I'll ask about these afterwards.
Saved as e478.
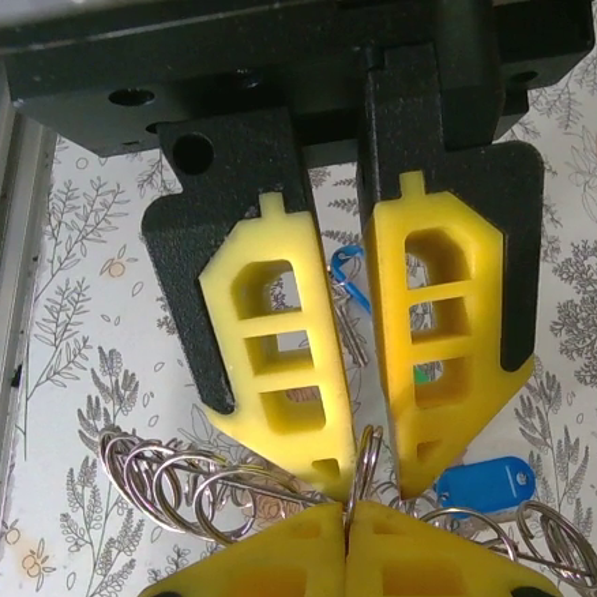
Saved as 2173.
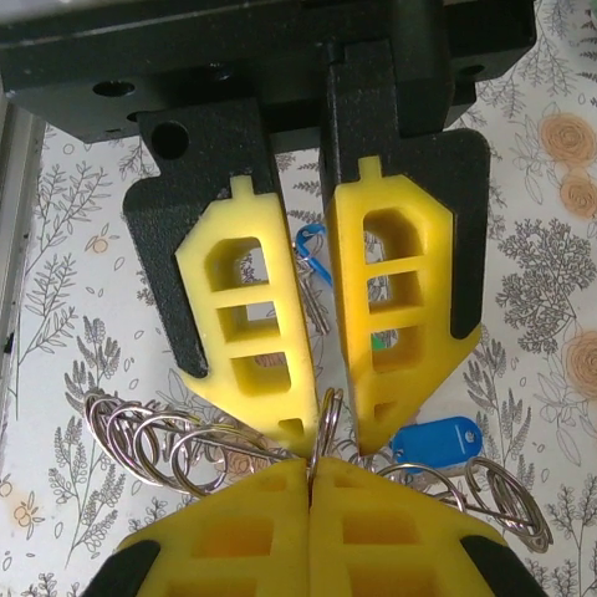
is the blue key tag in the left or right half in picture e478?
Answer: Right.
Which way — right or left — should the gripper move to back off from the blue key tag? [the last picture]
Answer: Left.
